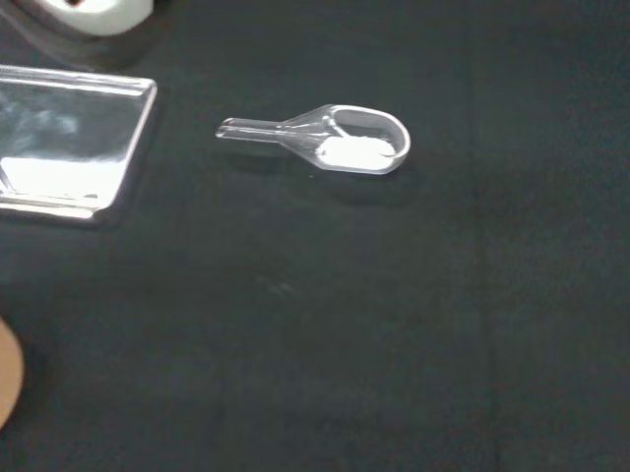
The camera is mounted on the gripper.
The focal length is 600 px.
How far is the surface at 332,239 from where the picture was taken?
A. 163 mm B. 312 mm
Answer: B.
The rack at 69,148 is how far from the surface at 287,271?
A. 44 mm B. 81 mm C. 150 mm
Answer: C.
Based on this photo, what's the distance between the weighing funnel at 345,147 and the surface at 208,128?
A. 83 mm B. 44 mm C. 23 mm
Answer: A.
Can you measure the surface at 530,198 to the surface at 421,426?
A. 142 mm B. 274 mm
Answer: A.
